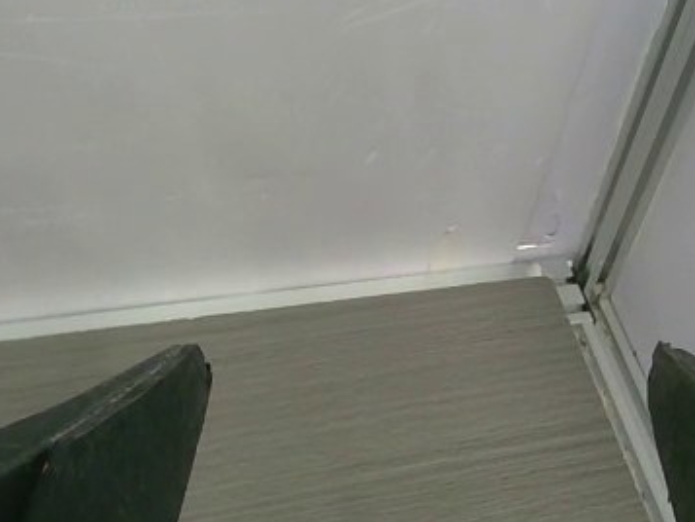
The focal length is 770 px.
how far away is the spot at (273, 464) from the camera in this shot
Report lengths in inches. 20.1 in.
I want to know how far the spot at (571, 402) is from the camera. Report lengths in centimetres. 54.0 cm.
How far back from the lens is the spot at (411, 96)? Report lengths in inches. 19.7 in.
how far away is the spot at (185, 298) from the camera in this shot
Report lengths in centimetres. 60.9 cm.
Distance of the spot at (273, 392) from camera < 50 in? Yes.
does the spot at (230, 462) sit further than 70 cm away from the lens No.
